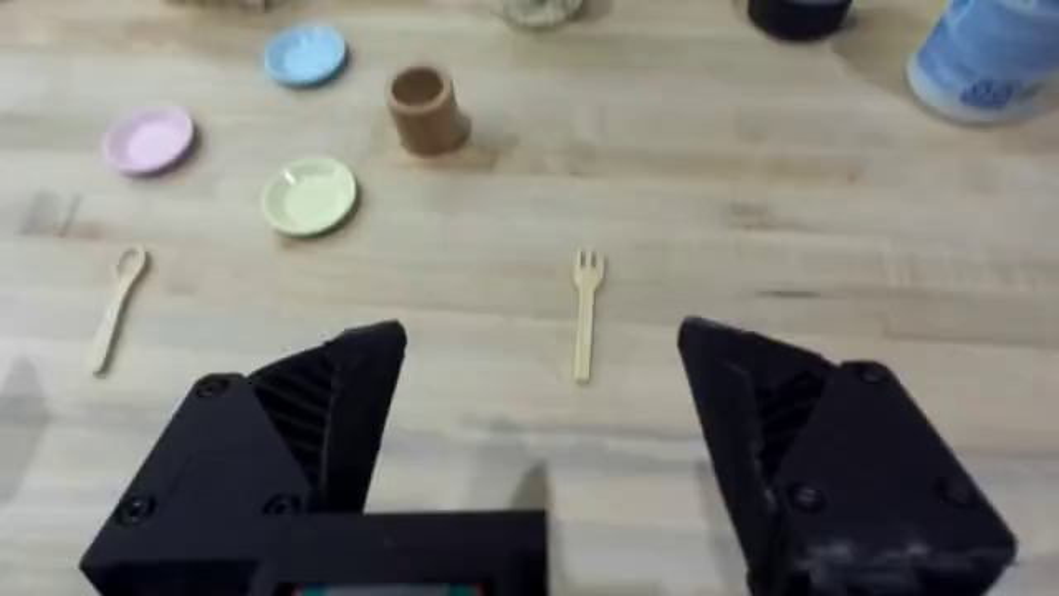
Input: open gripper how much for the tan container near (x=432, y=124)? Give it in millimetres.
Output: 54
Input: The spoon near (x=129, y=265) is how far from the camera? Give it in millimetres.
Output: 500
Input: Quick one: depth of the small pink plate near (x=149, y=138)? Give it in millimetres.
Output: 557
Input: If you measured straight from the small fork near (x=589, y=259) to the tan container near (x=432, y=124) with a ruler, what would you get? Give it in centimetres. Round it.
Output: 17
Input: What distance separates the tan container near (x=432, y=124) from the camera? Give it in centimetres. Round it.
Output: 51
